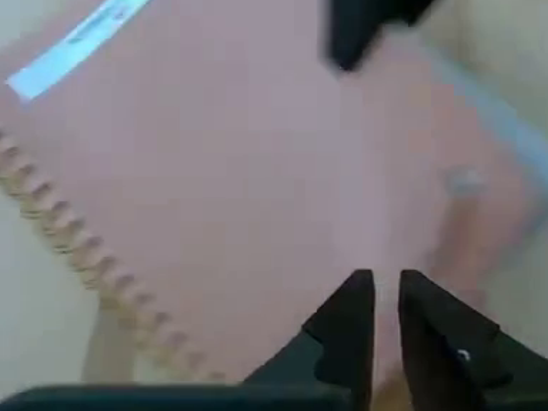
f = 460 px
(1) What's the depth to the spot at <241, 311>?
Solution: roughly 16 cm
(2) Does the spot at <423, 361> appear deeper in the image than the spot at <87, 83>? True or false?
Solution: false
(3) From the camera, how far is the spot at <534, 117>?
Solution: roughly 19 cm
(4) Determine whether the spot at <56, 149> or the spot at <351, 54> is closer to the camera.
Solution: the spot at <351, 54>
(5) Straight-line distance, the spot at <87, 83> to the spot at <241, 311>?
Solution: roughly 11 cm
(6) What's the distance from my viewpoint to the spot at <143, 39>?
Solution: roughly 19 cm
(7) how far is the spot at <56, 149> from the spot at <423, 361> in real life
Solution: roughly 15 cm
